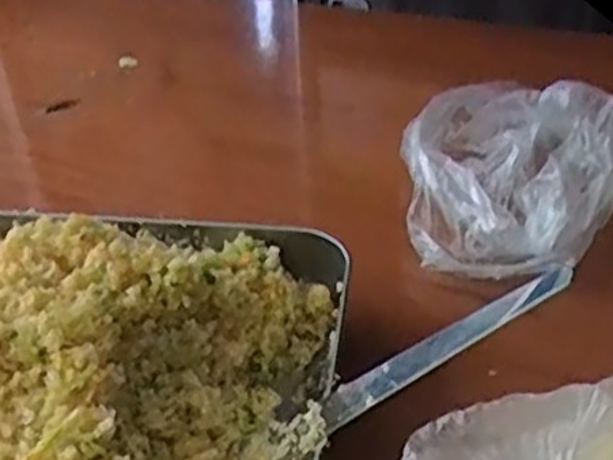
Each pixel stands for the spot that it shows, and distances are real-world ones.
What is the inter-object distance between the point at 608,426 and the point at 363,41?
28.28 inches

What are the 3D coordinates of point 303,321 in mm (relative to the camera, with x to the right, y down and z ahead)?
(-1, 47, 424)

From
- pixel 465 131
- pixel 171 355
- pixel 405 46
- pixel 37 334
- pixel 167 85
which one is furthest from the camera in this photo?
pixel 405 46

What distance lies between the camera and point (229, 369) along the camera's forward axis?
15.63 inches

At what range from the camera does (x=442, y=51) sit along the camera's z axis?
909 mm

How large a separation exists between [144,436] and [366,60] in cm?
66.2

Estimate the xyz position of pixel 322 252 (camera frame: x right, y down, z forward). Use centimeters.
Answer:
(0.8, 1.2, 43.4)

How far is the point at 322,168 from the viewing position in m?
0.977

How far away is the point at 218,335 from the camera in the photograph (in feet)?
1.265

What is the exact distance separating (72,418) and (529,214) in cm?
27.8

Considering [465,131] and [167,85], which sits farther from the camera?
[167,85]

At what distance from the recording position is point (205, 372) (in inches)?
15.36

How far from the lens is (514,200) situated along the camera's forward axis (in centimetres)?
48.3

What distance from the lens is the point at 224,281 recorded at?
38.5 cm

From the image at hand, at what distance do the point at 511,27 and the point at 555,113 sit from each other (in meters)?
0.443

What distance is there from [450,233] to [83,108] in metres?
0.341

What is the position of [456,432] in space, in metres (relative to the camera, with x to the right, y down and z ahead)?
(0.048, 0.065, 0.273)

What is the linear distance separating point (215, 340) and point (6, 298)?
9.5 centimetres

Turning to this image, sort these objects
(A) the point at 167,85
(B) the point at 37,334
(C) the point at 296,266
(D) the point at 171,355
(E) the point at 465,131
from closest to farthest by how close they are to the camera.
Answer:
(B) the point at 37,334
(D) the point at 171,355
(C) the point at 296,266
(E) the point at 465,131
(A) the point at 167,85

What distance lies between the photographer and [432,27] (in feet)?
2.951

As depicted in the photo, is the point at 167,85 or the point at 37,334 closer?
the point at 37,334

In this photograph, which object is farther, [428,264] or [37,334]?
[428,264]

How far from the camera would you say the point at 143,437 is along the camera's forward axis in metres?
0.336
